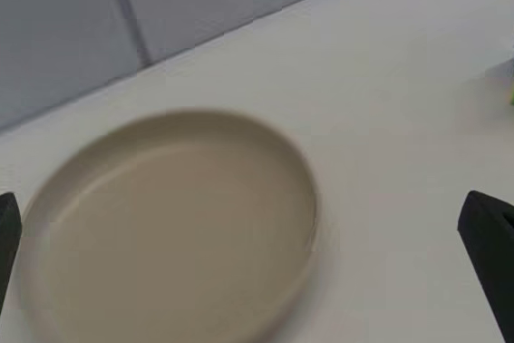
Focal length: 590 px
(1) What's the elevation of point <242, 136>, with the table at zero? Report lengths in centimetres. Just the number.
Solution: 2
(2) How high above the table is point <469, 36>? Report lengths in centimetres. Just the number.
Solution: 0
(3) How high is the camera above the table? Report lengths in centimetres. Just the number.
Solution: 31
